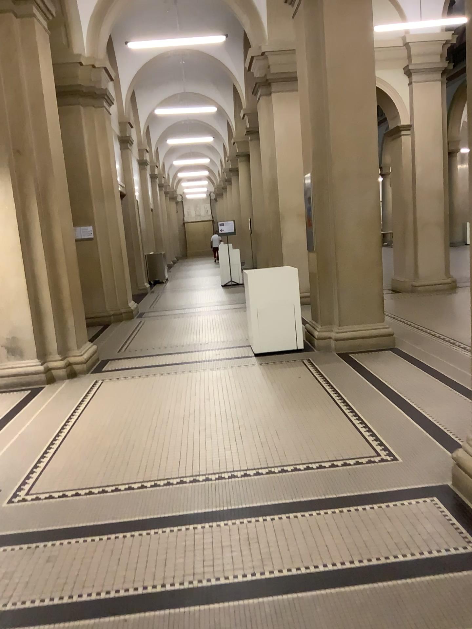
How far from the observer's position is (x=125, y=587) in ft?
7.45

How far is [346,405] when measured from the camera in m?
4.25

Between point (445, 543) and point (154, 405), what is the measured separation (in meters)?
2.84

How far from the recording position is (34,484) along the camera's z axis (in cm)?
334

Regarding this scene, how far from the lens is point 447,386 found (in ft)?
14.5

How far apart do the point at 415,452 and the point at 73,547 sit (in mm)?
2088

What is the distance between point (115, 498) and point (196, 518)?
22.6 inches

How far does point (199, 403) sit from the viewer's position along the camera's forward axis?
4633 millimetres

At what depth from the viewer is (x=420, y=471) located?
3.07m

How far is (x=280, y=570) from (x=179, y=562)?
469 mm

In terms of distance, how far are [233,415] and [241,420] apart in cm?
13

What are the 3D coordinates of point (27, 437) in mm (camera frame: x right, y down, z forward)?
(-1657, 985, 4133)

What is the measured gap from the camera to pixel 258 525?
8.69ft

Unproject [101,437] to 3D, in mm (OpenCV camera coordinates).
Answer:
(-1043, 955, 4008)

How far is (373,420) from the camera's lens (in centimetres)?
389

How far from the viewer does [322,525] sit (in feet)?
8.53

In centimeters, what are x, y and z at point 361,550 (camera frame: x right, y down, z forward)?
(56, 108, 238)
